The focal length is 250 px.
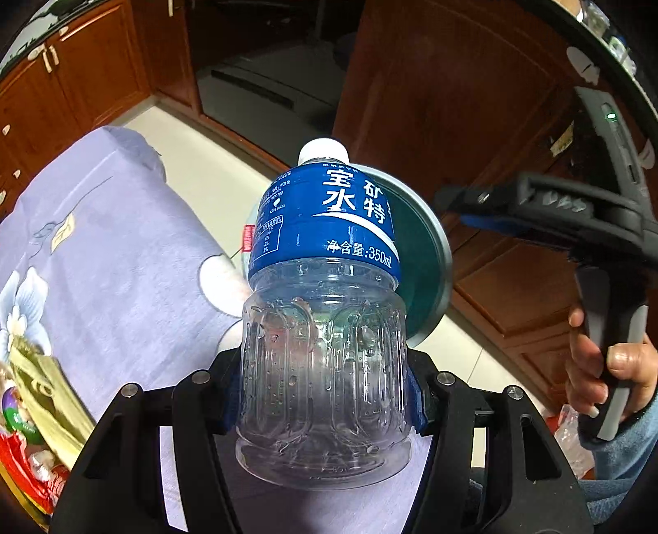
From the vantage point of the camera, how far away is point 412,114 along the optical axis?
1.147 feet

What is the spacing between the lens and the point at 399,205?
32.1 cm

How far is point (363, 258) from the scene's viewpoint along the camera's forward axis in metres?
0.088

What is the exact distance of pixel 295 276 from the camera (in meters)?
0.086

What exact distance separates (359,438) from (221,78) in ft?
2.772

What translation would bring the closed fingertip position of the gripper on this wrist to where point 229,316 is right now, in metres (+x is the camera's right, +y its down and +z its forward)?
(-0.062, -0.001, 0.029)

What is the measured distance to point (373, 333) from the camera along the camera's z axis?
0.264 feet

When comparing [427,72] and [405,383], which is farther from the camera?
[427,72]

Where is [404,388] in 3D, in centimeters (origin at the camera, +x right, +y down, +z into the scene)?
(2.9, 4.2, 7.7)

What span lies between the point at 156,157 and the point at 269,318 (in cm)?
46.9

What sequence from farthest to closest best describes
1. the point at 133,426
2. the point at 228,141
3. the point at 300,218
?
1. the point at 228,141
2. the point at 300,218
3. the point at 133,426

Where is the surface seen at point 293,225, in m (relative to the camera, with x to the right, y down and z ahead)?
(-0.010, -0.015, 0.091)

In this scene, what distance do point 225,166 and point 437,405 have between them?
940 millimetres

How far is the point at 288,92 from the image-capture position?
0.471m

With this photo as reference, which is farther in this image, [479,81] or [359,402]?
[479,81]

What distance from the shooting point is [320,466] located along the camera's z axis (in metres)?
0.062

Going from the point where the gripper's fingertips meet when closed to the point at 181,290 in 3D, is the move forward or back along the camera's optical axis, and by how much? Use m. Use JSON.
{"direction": "forward", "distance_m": 0.030}

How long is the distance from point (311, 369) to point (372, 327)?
0.024 meters

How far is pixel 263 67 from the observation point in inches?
17.60

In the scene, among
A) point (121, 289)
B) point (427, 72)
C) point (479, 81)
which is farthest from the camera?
point (427, 72)

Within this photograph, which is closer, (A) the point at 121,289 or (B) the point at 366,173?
(A) the point at 121,289

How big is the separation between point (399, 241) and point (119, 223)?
0.349 m

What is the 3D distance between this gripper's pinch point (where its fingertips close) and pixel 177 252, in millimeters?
126

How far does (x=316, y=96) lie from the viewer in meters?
0.442

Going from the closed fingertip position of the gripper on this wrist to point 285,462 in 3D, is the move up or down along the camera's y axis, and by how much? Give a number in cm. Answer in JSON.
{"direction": "down", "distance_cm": 2.8}

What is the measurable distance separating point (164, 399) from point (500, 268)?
1.915ft

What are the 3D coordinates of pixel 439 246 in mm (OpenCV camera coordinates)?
(143, -25, 285)
